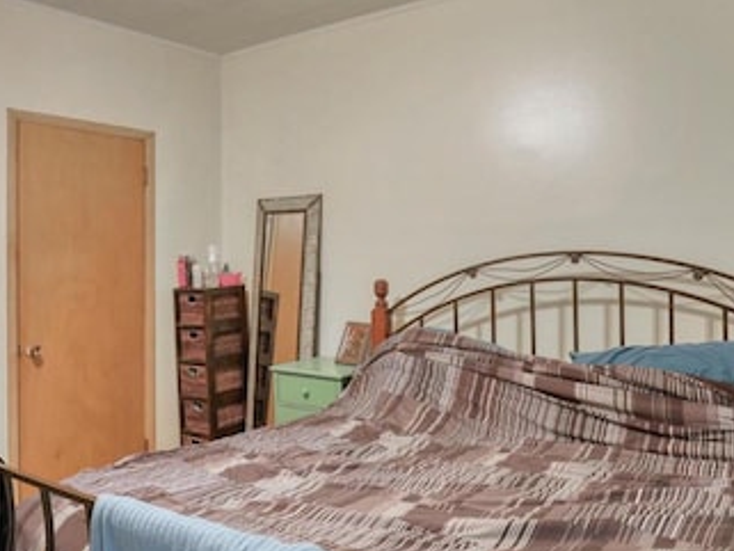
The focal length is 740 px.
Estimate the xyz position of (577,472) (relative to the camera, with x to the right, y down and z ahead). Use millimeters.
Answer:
(605, 574, 2239)

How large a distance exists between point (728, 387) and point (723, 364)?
20 cm

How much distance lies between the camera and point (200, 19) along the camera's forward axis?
3.79 m

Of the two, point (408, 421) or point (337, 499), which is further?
point (408, 421)

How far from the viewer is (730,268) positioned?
293 centimetres

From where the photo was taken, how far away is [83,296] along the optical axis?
373cm

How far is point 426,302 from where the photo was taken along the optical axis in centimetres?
367

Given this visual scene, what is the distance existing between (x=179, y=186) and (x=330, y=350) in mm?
1299

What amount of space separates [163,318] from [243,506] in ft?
8.25

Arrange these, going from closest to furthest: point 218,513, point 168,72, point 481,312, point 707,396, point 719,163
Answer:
point 218,513
point 707,396
point 719,163
point 481,312
point 168,72

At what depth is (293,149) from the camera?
13.6 feet

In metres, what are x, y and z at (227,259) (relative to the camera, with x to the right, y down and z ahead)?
(-0.86, -0.10, 4.46)

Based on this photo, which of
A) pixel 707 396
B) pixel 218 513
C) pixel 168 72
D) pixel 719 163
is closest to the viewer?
pixel 218 513

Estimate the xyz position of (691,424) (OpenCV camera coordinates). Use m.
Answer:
(0.98, 0.45, 2.37)

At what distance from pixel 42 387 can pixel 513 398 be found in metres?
2.30

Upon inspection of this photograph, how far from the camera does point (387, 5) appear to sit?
12.2ft

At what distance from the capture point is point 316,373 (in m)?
3.53

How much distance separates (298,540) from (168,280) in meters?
2.81

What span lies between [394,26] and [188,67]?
4.24ft

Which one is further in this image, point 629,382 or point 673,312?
point 673,312

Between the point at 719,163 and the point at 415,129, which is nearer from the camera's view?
the point at 719,163

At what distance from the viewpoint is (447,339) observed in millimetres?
2937

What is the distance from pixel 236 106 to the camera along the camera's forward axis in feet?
14.5
